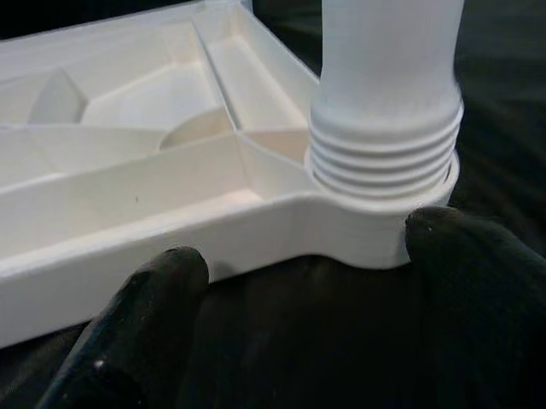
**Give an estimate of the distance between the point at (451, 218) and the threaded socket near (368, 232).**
3.6 centimeters

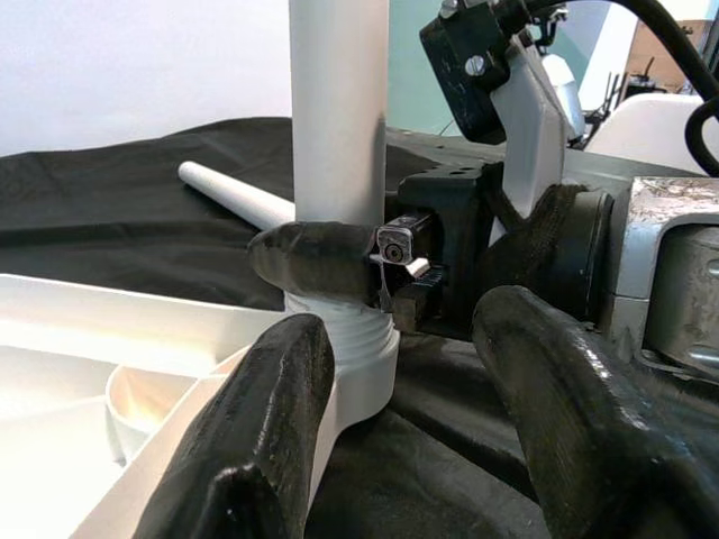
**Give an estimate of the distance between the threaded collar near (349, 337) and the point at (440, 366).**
8.1 centimeters

